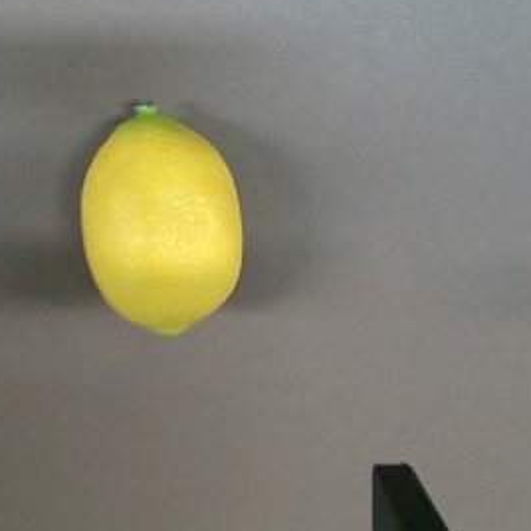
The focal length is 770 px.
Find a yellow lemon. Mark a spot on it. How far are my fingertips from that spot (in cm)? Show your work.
Where the fingertips would meet: at (148, 476), depth ≈ 16.4 cm
Yellow lemon: at (159, 220), depth ≈ 28.9 cm
Forward = object depth - fingertip depth = 28.9 - 16.4 = 12.5 cm
Right of the fingertips ≈ -0.4 cm
Down from the fingertips ≈ -5.1 cm
Straight-line distance = sqrt(forward^2 + right^2 + down^2) = sqrt(12.5^2 + (-0.4)^2 + (-5.1)^2) = 13.5 cm
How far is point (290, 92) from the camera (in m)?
0.33
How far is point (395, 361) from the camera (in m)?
0.36
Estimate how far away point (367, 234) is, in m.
0.35
